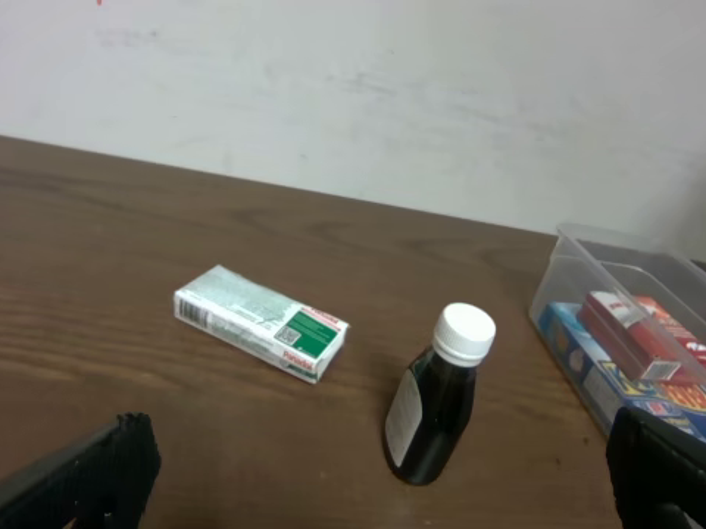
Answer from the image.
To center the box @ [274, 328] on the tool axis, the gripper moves 7 centimeters left and 11 centimeters down.
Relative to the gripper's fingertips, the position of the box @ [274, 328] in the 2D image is higher.
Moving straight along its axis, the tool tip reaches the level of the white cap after 13 centimeters.
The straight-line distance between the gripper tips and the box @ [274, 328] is 25 centimeters.
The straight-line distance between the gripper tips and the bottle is 17 centimeters.
